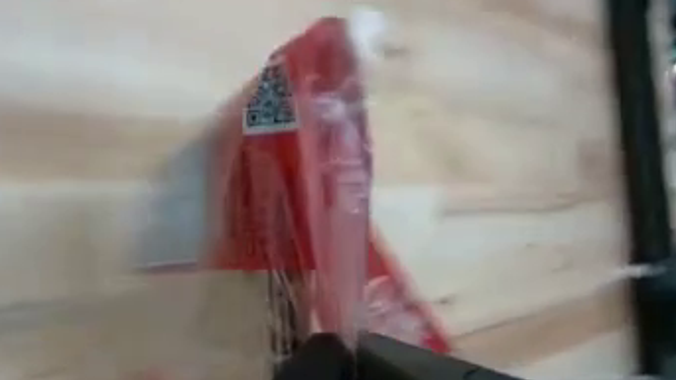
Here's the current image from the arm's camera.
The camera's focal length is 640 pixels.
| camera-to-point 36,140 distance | 0.221 m |
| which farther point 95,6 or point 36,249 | point 95,6 |
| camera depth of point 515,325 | 0.455 m |
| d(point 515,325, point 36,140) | 0.349 m |
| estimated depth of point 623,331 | 0.624 m |
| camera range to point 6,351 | 0.197 m |
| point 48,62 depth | 0.229 m |
